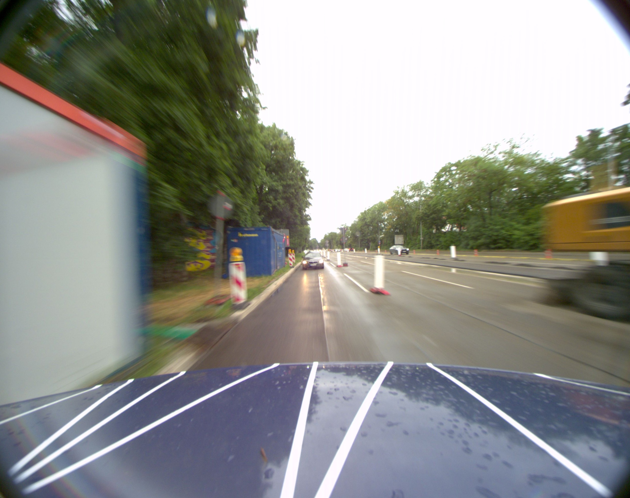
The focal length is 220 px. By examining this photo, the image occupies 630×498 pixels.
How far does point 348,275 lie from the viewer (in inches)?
528

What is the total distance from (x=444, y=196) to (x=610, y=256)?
126 feet

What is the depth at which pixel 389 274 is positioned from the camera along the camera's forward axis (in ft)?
43.0

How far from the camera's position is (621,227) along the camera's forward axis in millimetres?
3872

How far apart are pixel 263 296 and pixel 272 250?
516 cm

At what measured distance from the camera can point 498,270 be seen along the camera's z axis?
1267cm

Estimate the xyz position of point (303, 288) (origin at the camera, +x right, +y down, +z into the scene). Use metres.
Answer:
(-0.59, 1.63, 9.91)

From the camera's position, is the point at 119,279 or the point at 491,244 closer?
the point at 119,279

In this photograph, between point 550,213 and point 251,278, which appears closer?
point 550,213

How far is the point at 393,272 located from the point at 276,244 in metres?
7.65

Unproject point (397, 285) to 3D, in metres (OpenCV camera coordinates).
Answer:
(3.43, 1.44, 9.32)

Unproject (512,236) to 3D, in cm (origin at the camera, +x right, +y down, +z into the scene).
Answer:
(2480, -182, 2799)

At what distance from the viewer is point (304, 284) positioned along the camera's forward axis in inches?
424

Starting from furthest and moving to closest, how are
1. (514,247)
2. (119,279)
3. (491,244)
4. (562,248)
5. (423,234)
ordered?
(423,234) > (491,244) > (514,247) > (562,248) > (119,279)

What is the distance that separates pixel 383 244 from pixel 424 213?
34971 mm

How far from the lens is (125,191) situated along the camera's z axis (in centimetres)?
260

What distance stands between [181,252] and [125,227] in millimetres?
5427

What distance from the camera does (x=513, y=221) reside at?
33.3m

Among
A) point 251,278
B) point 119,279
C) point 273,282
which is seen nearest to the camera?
point 119,279

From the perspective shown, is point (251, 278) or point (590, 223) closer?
point (590, 223)

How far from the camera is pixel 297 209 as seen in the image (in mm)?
38428

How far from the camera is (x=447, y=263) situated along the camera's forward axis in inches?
721

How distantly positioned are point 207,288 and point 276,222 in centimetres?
2231
